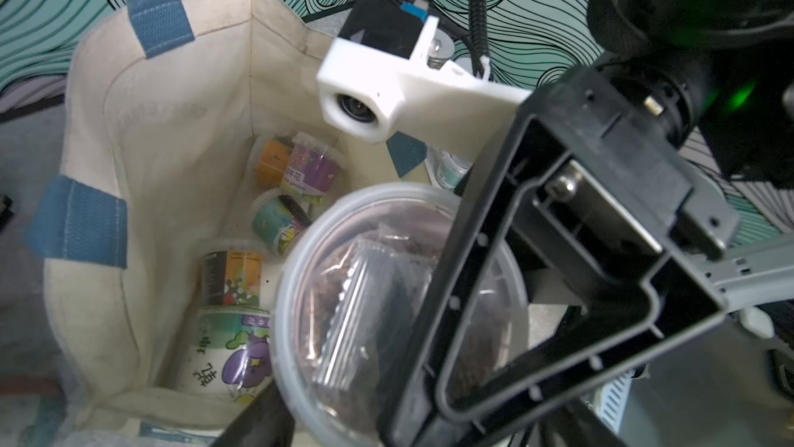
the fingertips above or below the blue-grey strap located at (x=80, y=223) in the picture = below
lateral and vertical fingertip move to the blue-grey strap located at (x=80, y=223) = left: 6.5 inches, then up: 0.7 inches
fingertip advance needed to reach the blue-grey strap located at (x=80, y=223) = 2.5 inches
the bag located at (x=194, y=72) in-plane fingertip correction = left: 7.3 inches, then up: 3.0 inches
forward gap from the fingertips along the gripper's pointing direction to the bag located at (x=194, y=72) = 8.2 inches
